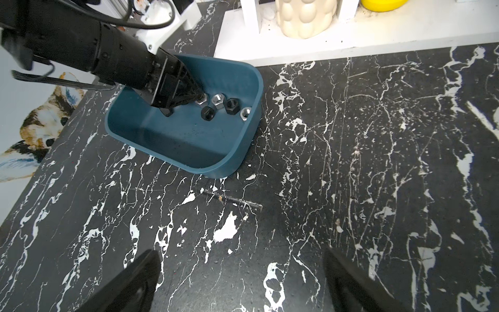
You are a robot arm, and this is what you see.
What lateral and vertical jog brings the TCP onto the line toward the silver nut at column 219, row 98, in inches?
1.8 inches left and 1.5 inches up
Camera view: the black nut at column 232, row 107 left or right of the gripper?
Left
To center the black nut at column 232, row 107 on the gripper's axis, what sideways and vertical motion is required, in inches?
0.7 inches left and 1.1 inches up
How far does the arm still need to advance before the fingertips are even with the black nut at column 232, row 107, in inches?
9.3 inches
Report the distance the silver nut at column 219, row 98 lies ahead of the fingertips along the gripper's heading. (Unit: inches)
10.5 inches
